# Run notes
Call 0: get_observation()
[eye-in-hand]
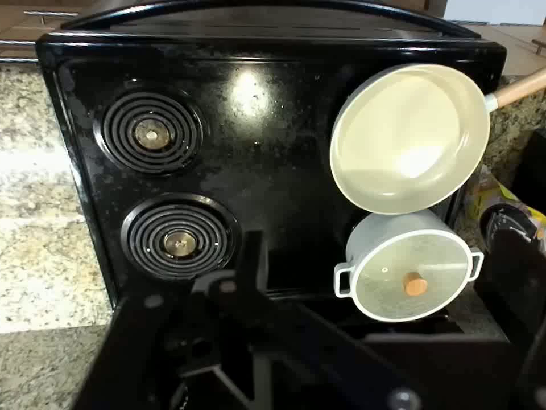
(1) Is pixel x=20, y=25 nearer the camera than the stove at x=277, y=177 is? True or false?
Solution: false
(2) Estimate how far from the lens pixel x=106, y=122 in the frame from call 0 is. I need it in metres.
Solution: 0.690
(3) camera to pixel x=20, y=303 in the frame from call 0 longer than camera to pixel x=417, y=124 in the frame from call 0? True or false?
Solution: true
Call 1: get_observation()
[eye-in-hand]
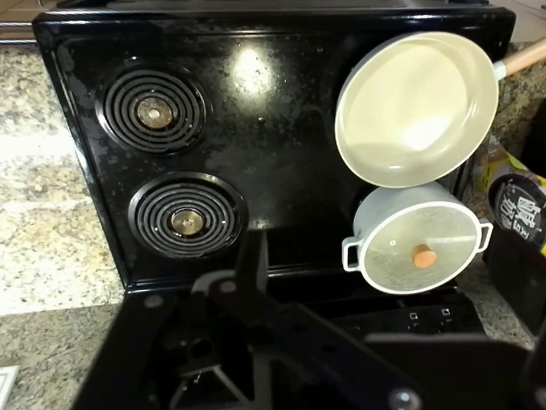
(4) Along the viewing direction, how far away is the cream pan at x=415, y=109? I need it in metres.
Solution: 0.732
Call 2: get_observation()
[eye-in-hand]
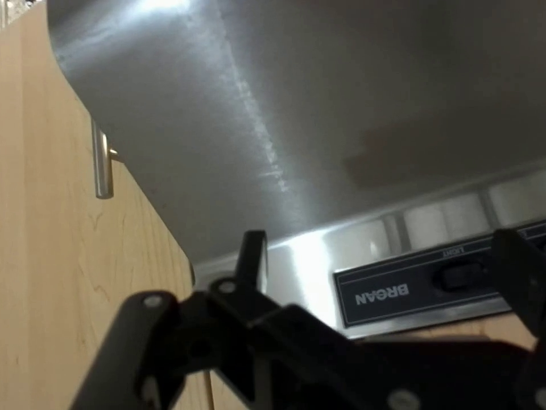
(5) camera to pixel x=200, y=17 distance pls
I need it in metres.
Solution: 0.142
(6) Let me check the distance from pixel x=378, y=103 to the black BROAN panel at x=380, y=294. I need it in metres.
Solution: 0.106
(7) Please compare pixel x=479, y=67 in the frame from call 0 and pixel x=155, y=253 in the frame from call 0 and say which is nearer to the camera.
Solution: pixel x=479, y=67 in the frame from call 0
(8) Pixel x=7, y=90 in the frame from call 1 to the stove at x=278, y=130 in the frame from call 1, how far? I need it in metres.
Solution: 0.456
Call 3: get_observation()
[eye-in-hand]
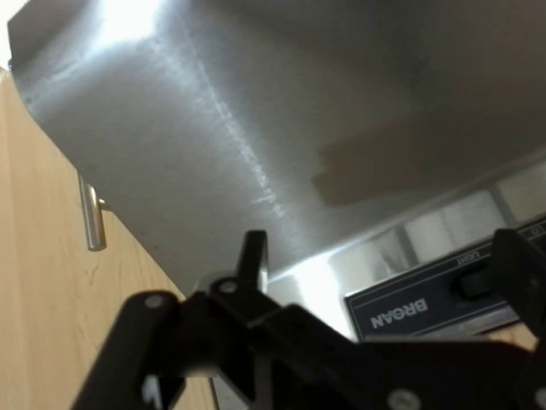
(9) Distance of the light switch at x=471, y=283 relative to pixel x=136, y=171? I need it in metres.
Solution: 0.158
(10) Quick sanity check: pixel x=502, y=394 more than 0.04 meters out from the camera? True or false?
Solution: true
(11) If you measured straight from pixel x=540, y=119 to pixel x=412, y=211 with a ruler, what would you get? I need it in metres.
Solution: 0.070
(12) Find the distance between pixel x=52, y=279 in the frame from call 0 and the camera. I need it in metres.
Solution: 0.956
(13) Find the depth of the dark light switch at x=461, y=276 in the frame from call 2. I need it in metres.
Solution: 0.204
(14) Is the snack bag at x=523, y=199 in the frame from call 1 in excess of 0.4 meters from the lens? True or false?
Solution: true
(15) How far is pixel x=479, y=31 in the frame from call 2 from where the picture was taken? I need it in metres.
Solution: 0.144
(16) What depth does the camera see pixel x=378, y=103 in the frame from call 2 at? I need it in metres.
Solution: 0.169
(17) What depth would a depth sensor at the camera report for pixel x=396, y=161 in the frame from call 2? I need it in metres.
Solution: 0.198
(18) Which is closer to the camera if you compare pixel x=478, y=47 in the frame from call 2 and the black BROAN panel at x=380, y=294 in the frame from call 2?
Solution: pixel x=478, y=47 in the frame from call 2
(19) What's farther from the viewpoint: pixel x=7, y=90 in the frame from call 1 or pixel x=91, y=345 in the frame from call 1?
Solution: pixel x=91, y=345 in the frame from call 1
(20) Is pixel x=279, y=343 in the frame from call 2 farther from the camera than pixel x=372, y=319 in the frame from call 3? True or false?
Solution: false
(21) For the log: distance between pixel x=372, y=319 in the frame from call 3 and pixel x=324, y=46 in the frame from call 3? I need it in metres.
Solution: 0.138
